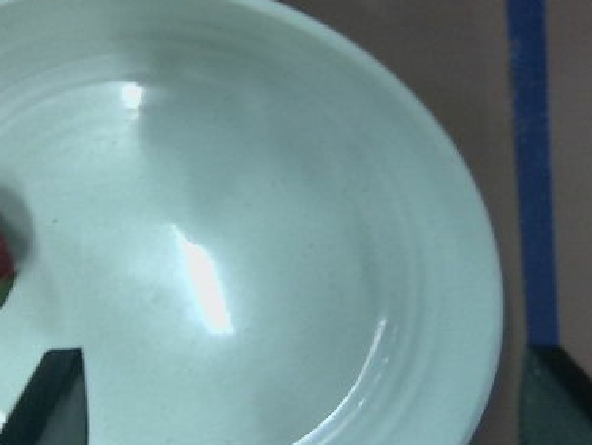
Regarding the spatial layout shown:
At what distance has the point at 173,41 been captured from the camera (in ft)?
0.599

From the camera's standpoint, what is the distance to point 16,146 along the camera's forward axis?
200 millimetres

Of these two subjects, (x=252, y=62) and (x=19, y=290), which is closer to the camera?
(x=252, y=62)

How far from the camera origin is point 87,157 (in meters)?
0.202

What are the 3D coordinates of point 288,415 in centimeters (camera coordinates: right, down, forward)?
(-0.2, 6.1, 23.7)

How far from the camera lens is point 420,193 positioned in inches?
7.76

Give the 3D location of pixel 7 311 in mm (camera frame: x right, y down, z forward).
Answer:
(-88, 27, 222)

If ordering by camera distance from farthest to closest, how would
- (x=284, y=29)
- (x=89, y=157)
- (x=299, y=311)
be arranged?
1. (x=299, y=311)
2. (x=89, y=157)
3. (x=284, y=29)

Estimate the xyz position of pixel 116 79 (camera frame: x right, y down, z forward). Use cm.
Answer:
(-4.7, -3.7, 19.1)

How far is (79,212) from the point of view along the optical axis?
209 millimetres

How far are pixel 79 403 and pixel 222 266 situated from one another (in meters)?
0.082

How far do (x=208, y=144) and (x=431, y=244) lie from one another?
66mm

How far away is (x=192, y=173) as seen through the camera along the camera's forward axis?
204 mm

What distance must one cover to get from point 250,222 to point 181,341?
4.6cm

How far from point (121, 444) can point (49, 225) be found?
0.260 ft

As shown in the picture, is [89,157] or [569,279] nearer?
[89,157]

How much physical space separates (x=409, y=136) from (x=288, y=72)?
0.034m

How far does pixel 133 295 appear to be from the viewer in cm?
22.0

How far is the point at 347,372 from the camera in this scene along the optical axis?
0.752 feet

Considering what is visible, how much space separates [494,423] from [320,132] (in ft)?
0.390

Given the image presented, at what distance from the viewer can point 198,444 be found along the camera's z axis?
9.54 inches

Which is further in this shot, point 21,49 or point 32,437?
point 21,49

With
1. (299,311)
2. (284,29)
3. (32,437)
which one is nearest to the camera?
(32,437)
